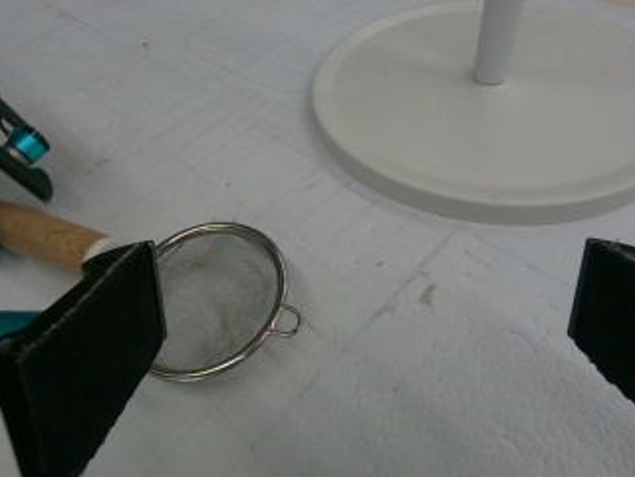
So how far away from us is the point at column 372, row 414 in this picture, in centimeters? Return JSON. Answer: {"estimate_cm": 14.6}
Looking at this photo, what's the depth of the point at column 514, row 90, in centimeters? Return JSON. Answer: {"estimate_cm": 23.5}
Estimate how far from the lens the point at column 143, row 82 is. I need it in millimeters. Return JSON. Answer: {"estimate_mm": 309}
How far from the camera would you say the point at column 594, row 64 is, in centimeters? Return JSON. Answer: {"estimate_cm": 24.7}
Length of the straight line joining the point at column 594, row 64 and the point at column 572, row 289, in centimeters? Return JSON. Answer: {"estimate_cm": 15.6}
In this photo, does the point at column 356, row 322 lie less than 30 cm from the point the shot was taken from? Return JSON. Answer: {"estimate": true}
